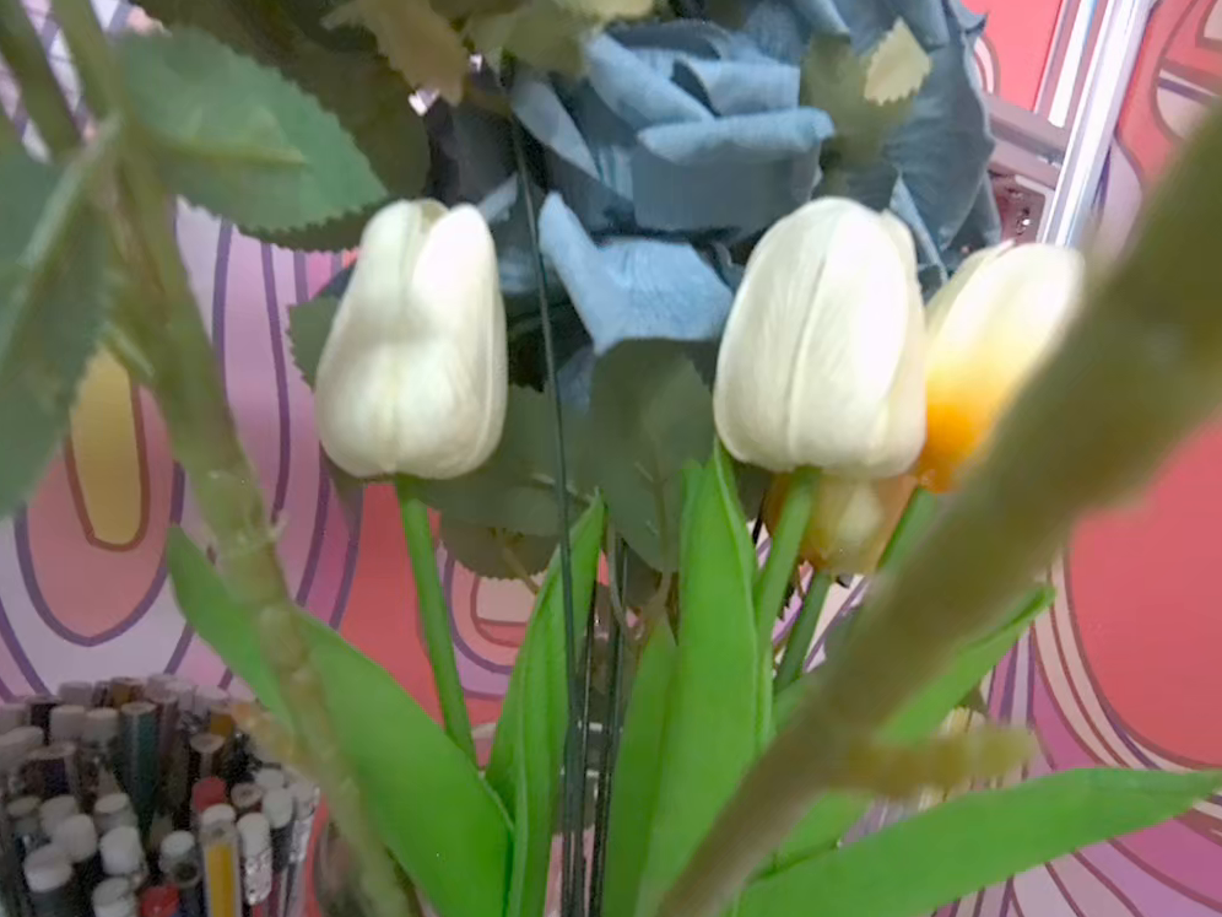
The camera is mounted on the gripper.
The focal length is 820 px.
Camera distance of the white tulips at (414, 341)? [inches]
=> 5.2 inches
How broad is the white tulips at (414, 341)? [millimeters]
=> 30 millimeters
